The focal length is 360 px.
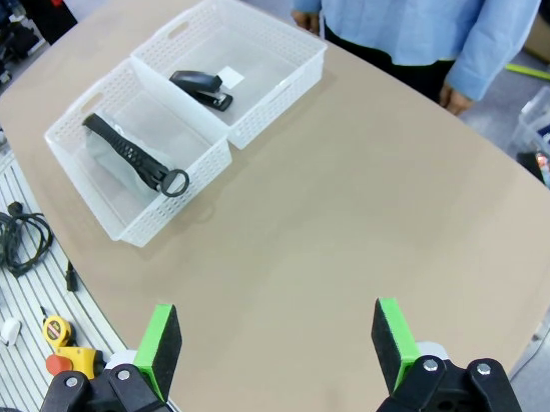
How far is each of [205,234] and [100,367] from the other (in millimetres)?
332

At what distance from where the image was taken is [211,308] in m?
0.47

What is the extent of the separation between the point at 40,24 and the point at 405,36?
1.87 metres

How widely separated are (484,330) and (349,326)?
183 millimetres

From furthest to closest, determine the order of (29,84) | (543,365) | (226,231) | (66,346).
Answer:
(543,365)
(29,84)
(66,346)
(226,231)

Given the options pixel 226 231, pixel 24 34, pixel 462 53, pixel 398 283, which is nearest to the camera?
pixel 398 283

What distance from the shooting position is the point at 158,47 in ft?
2.04

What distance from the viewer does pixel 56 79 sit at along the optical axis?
0.72m

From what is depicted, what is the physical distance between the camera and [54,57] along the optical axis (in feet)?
2.51

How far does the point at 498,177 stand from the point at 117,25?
34.59 inches

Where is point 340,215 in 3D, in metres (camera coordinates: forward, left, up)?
(0.494, -0.089, -0.013)

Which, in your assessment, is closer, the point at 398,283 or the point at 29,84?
the point at 398,283

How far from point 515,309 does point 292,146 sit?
404 millimetres

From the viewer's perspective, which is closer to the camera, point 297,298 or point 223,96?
point 297,298

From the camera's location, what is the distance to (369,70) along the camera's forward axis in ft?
1.94

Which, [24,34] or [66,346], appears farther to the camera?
[24,34]

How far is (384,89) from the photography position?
56.9 cm

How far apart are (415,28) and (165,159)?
482 mm

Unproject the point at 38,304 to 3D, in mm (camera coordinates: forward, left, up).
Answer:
(647, 508, -212)

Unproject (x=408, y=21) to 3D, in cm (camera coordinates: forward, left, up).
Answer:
(55.3, -23.4, 32.4)

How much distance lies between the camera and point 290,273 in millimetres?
472

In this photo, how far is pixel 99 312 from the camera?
62.6 cm

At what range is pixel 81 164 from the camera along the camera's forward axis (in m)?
0.60
